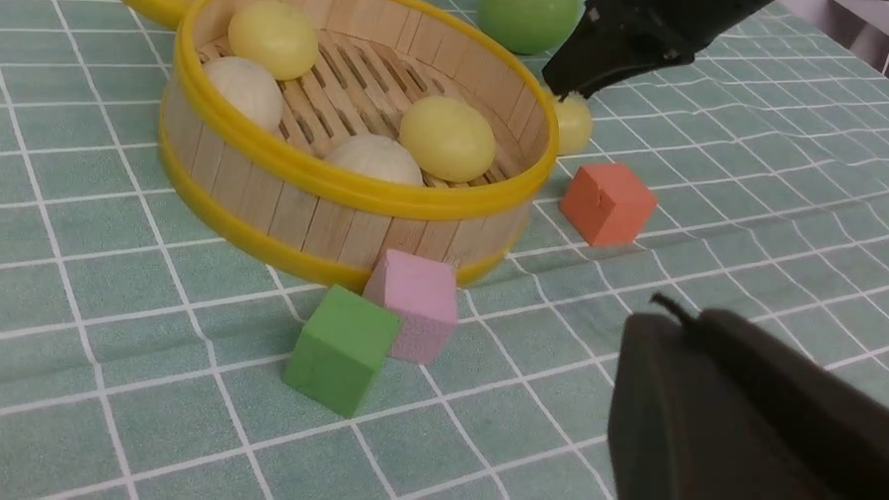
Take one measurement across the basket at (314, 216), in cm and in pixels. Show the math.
True span ~ 19.1 cm
Edge pixels: (172, 76), (532, 196)
Span in pixels = sqrt((532 - 172)**2 + (196 - 76)**2) = 379 px
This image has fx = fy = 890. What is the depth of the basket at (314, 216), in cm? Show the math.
Depth = focal length * true span / span in pixels = 890 * 19.1 / 379 = 44.9 cm
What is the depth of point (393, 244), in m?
0.42
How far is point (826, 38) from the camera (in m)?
0.97
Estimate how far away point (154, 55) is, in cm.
55.8
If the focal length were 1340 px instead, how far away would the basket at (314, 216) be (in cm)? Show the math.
Depth = focal length * true span / span in pixels = 1340 * 19.1 / 379 = 67.5 cm
